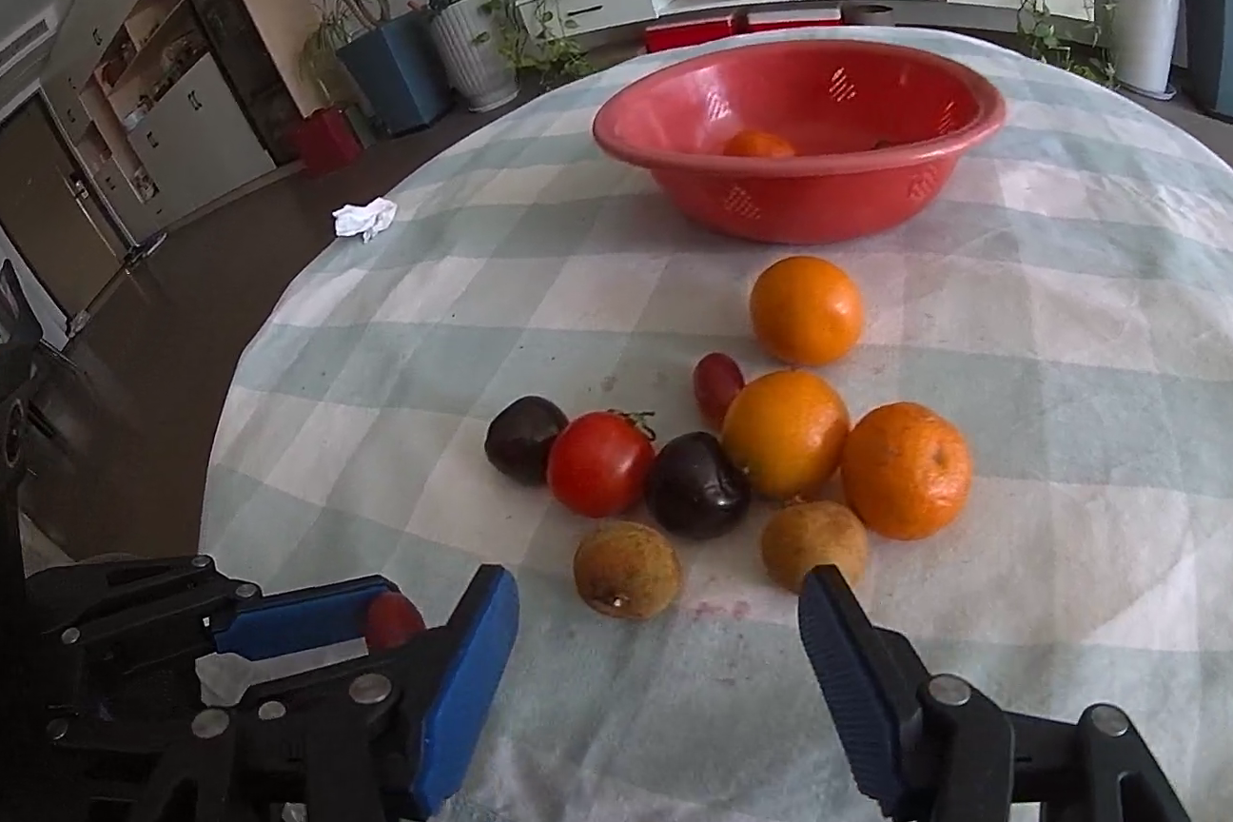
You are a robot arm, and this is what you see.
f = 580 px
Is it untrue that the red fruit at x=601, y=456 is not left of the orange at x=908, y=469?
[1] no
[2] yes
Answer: [2] yes
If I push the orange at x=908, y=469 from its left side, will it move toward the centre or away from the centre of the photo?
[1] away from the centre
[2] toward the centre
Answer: [1] away from the centre
